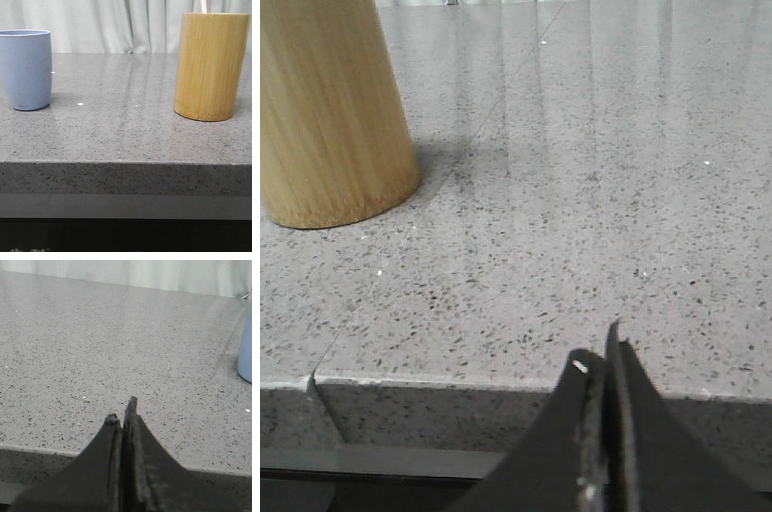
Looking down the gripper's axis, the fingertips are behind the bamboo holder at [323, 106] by 0.141 meters.
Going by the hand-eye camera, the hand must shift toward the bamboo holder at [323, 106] up.
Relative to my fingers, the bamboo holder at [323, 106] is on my left.
